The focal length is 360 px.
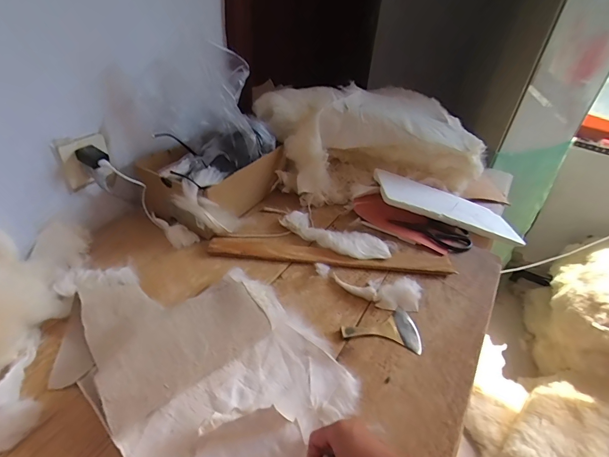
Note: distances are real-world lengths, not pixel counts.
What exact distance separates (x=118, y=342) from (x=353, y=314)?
0.38 meters

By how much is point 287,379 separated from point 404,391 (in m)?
0.18

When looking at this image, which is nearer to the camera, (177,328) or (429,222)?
(177,328)

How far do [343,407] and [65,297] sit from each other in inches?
18.95

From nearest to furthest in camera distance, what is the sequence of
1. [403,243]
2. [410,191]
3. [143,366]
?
1. [143,366]
2. [403,243]
3. [410,191]

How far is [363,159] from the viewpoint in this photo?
983mm

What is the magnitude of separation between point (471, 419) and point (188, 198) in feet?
4.58

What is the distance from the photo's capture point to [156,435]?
0.44m

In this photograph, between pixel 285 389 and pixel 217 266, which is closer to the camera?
pixel 285 389

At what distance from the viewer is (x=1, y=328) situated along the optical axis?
0.51 m

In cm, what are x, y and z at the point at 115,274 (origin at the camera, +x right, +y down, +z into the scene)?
(-33.4, 8.1, 63.8)

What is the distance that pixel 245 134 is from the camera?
31.35 inches

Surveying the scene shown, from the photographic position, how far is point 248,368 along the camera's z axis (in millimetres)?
531

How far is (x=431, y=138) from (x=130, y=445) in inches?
34.05

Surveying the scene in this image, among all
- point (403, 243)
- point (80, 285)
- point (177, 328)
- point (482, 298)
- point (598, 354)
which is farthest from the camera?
point (598, 354)

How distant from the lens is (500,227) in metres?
1.01

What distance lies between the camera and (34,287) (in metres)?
0.57

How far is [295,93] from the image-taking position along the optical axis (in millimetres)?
978

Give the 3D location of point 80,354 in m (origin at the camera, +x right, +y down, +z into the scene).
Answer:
(-0.330, 0.185, 0.530)

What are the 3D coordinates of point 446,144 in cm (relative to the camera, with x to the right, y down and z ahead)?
(36.8, -21.7, 93.5)

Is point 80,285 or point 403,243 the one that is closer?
point 80,285

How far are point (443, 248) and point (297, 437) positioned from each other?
0.54 m

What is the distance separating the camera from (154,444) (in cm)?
43.2
